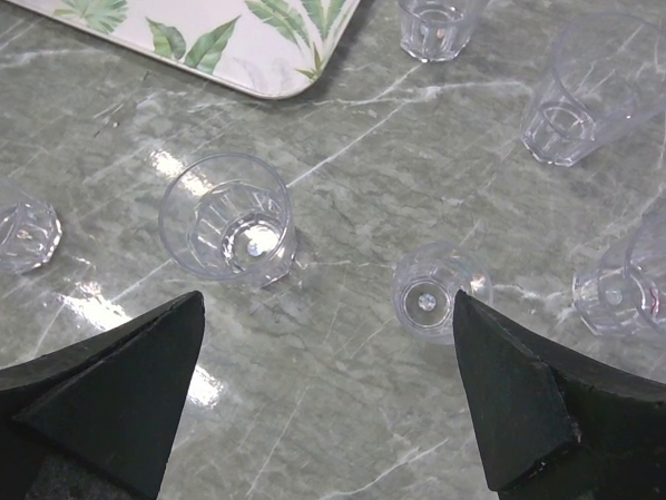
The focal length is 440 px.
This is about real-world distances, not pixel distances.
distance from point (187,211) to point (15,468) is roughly 11.3 inches
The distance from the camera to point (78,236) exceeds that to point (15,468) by 12.0 inches.
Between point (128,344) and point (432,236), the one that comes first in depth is point (128,344).
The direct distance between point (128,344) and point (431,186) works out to 11.9 inches.
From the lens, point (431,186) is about 14.3 inches away.
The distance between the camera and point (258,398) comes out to 13.1 inches.
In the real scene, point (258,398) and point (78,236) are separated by 8.1 inches, point to point.
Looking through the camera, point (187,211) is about 13.4 inches away.
